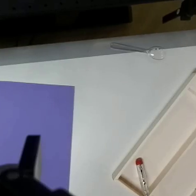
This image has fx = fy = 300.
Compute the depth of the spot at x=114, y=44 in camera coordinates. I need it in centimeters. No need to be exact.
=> ~65 centimetres
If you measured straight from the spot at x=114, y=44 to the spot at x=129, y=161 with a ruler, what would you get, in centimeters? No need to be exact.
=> ~26 centimetres
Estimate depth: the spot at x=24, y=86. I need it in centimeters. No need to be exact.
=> ~62 centimetres
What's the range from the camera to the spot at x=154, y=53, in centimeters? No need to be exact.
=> ~66 centimetres
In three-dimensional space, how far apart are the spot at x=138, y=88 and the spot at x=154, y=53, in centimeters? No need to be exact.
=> ~8 centimetres
